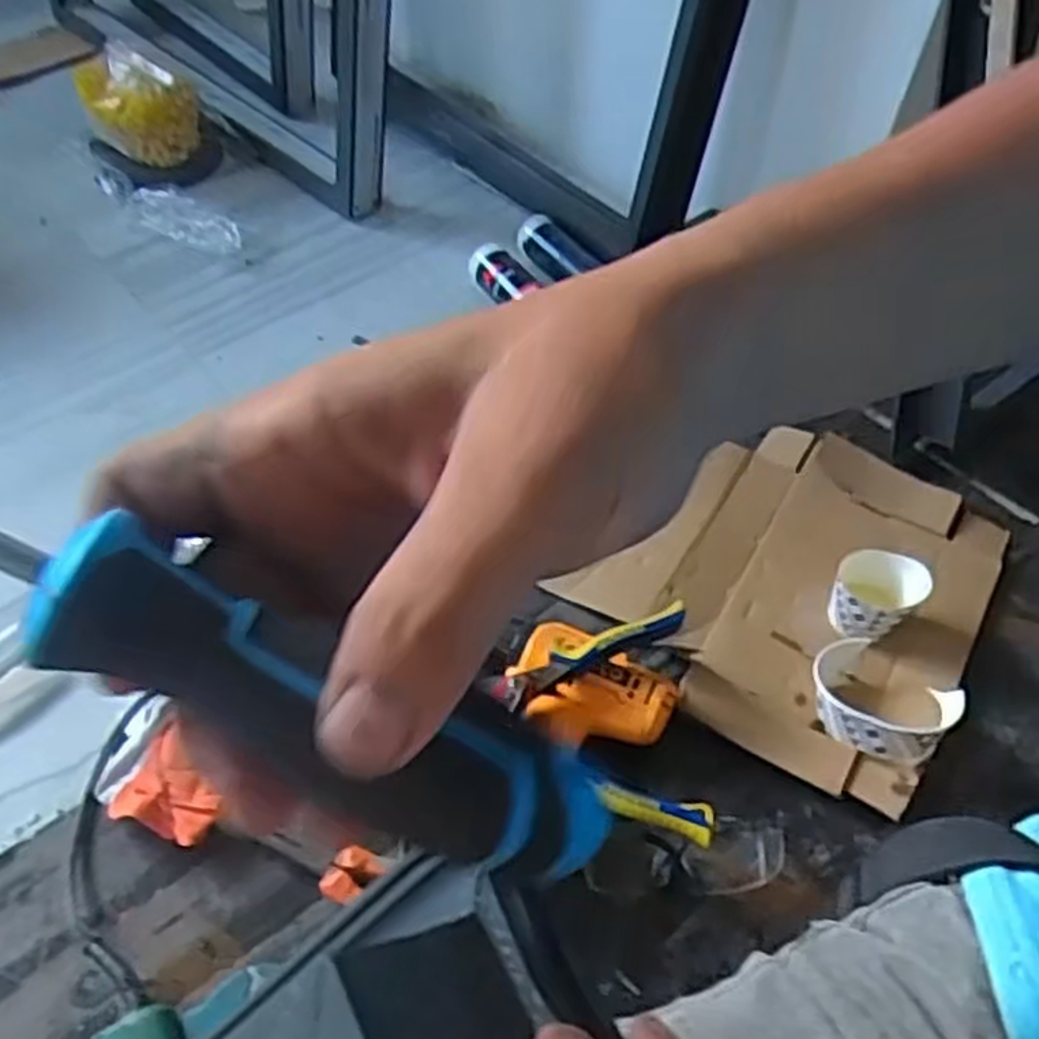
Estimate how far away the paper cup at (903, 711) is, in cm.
73.0
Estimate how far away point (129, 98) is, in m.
1.084
